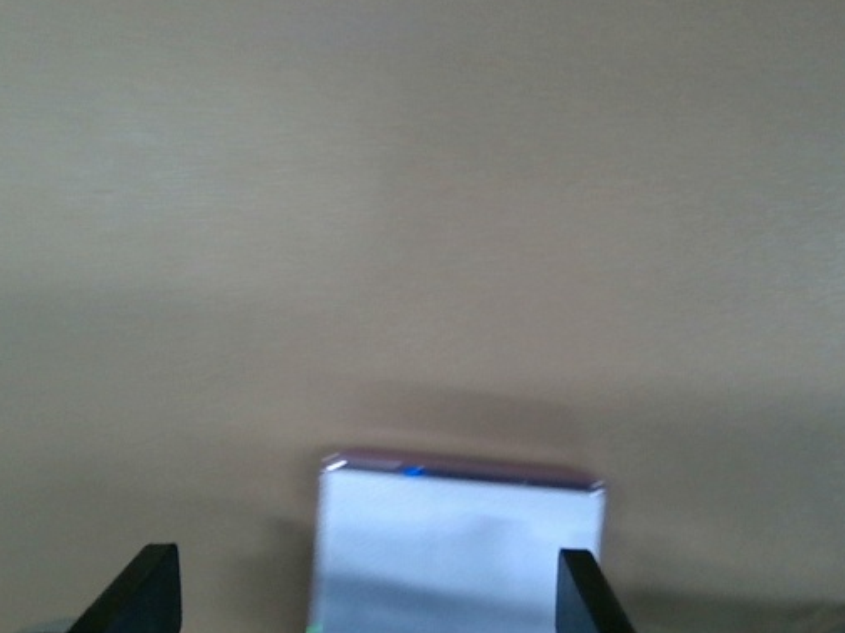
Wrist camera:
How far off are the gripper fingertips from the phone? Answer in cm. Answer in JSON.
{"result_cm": 3.0}
